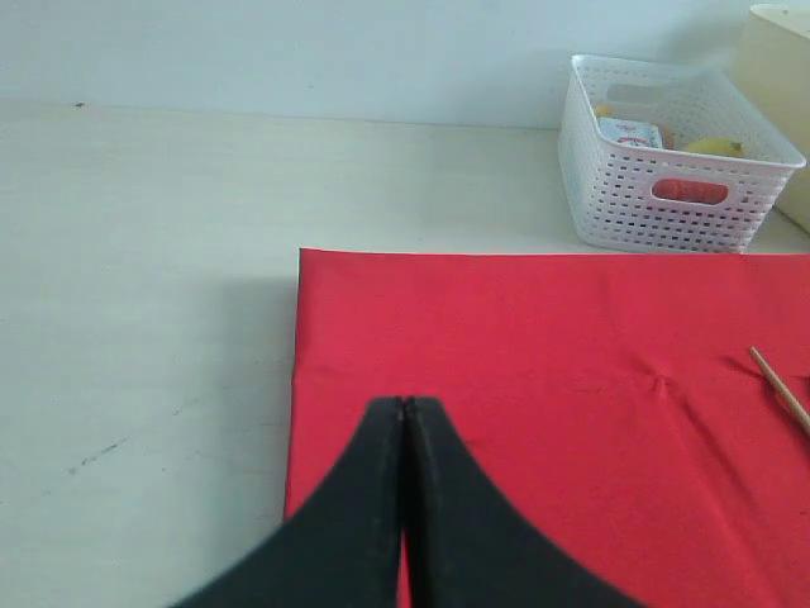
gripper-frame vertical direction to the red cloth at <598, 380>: Down.
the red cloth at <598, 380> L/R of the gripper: Right.
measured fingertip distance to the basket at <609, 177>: 38.3 centimetres.
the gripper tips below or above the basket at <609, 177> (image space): Below.
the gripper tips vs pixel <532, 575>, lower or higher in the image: Higher.
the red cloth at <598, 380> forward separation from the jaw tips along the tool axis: 21.3 centimetres.
